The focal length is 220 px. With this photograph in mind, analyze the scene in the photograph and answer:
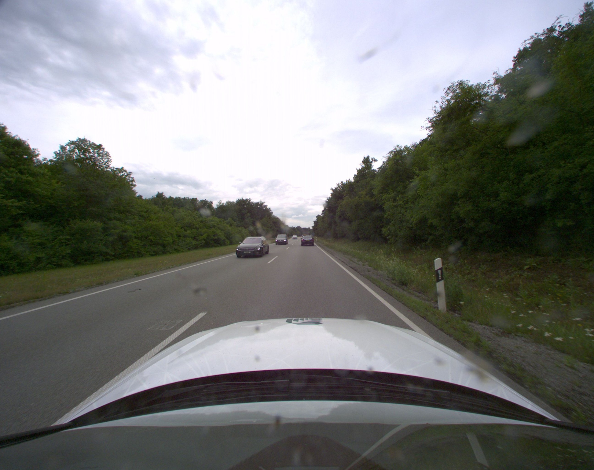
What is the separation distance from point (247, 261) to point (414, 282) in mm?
9696

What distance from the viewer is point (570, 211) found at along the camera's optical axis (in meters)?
5.93

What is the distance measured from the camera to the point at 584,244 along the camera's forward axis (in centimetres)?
589

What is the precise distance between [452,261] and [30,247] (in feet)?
83.6

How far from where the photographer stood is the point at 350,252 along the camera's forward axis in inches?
722

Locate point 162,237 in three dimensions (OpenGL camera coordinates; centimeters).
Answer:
(-1645, -42, -2633)

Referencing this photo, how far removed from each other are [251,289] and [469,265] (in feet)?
26.2

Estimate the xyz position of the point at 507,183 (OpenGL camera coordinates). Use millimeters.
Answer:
(7411, 1800, -8000)

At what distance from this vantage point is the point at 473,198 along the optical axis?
8092 mm

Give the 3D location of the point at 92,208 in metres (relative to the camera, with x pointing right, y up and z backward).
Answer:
(-17.46, 2.08, -18.58)

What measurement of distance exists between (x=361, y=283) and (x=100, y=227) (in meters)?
21.7

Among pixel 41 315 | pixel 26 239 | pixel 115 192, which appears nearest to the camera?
pixel 41 315

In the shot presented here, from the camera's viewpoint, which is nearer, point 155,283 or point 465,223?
point 155,283

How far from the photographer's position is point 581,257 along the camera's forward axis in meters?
5.68

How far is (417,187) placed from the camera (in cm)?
1438

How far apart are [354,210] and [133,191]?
85.9 feet

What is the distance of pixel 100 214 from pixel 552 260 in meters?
29.7

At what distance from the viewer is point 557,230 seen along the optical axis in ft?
22.4

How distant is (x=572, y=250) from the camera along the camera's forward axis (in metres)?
6.07

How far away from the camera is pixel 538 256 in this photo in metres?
6.77

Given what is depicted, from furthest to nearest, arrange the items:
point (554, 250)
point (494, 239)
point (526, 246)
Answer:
point (494, 239) > point (526, 246) > point (554, 250)

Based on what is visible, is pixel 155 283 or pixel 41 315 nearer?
pixel 41 315

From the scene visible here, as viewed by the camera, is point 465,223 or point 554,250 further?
point 465,223
